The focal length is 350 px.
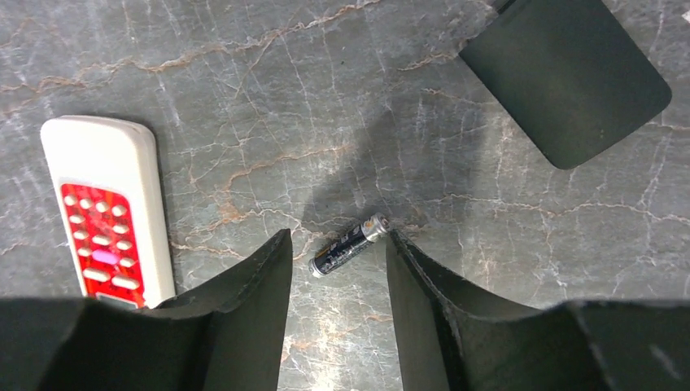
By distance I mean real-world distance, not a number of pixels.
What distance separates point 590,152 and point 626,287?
59 mm

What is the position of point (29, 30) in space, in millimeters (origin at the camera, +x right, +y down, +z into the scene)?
(-148, -78, 165)

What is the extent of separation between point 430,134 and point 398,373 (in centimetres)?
12.2

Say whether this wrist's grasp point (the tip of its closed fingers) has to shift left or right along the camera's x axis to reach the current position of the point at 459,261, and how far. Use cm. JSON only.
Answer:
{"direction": "right", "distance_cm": 5.1}

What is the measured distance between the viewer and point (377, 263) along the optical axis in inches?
6.27

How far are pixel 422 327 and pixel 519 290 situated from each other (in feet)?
0.272

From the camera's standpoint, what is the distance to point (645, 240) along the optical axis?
0.127m

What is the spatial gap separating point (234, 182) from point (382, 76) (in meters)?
0.083

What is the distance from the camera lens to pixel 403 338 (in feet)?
0.360

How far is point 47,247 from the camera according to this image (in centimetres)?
21.6

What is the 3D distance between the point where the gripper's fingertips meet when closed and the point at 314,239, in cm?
1.9

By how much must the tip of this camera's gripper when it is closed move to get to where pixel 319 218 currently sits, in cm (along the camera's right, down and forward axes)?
(-0.9, -0.7, 1.0)

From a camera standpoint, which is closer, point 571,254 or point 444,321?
point 444,321

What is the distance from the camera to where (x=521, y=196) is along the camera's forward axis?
0.436 ft

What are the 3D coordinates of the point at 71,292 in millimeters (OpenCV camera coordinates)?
(-177, 62, 226)

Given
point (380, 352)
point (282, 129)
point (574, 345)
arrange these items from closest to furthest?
point (574, 345), point (282, 129), point (380, 352)

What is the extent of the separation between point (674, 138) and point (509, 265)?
69 mm

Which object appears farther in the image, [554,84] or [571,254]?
[571,254]

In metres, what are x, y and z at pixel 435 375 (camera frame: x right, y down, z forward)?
(0.019, 0.037, 0.073)

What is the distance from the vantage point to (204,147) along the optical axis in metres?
0.162

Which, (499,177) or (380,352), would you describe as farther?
(380,352)

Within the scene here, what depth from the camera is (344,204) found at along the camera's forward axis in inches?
6.04

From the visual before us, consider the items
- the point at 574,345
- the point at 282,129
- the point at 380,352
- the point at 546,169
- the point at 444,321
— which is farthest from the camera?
the point at 380,352

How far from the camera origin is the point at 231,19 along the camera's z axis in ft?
0.454

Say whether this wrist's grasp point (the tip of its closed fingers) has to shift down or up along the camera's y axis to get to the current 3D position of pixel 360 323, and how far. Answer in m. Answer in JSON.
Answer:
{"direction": "down", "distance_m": 0.046}

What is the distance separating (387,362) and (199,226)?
0.387 ft

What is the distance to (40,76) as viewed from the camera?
0.173 m
